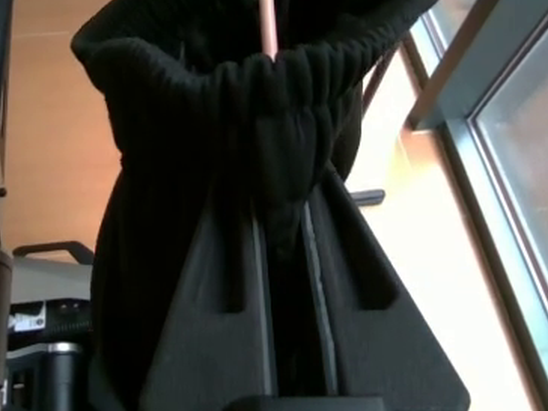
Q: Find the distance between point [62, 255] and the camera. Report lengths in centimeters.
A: 106 cm
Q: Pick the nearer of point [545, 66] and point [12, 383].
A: point [12, 383]
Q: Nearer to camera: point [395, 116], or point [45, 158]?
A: point [45, 158]
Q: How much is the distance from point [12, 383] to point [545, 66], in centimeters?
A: 146 cm
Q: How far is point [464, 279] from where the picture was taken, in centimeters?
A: 139 cm
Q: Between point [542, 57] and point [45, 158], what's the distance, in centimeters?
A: 140 cm
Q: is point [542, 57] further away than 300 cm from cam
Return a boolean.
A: false
